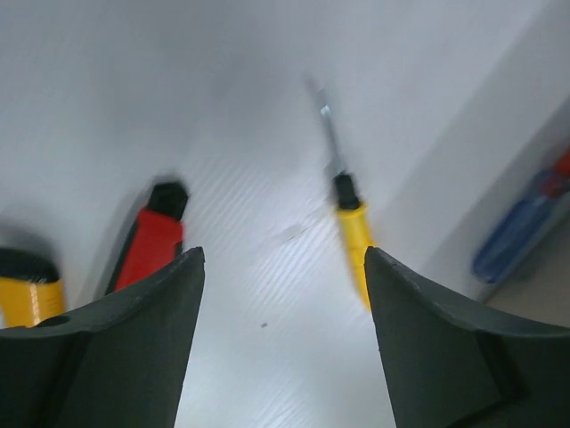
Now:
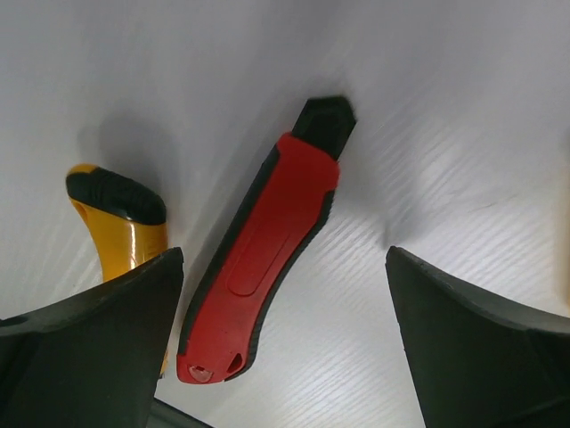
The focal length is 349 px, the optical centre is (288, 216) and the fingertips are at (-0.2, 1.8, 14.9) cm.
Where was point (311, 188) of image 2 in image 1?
[164, 242]
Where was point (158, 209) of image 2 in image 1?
[52, 271]
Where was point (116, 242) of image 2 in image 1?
[18, 302]
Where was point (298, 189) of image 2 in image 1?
[156, 244]
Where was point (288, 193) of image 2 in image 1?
[149, 248]
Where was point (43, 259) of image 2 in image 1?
out of view
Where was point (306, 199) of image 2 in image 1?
[162, 250]
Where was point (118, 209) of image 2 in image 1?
[20, 274]
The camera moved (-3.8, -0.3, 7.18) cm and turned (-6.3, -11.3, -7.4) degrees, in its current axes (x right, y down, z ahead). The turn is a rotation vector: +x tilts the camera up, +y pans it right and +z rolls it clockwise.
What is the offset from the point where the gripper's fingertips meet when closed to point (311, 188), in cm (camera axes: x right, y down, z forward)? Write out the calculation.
Match in image 1: (164, 242)
Lens distortion: small
Without the rotation = (164, 242) rotated by (6.3, 11.3, 7.4) degrees = (237, 192)
Disparity in x = 237 - 311 = -74 px
Pixels from centre = 237 - 288 = -51 px
Depth = (focal length · move right - pixels from centre · move ahead) / disparity = (349 · (-3.8) - (-51) · 7.18) / (-74) = (-1326.2 - (-366.18)) / (-74) = -960.02 / (-74) = 13.0 cm
Right of the camera = (x - centre x) · depth / focal length = (311 - 288) · 13.0 / 349 = 0.9 cm
Down from the camera = (y - centre y) · depth / focal length = (188 - 216) · 13.0 / 349 = -1.0 cm
From the fingertips = (right, down, depth) - fingertips = (0.9, -1.0, 13.0) - (-0.2, 1.8, 14.9) = (1.1, -2.8, -1.9) cm
Would closing now pinch that exact spot? no
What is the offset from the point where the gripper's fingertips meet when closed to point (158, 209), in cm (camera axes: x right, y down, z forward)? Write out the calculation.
Match in image 1: (52, 271)
Lens distortion: small, but the point shifts too little to triangulate reliably
Estimated depth ≈ 14.2 cm
Right of the camera = (x - centre x) · depth / focal length = (158 - 288) · 14.2 / 349 = -5.3 cm
Down from the camera = (y - centre y) · depth / focal length = (209 - 216) · 14.2 / 349 = -0.3 cm
From the fingertips = (right, down, depth) - fingertips = (-5.3, -0.3, 14.2) - (-0.2, 1.8, 14.9) = (-5.1, -2.1, -0.7) cm
Would closing now pinch that exact spot? no
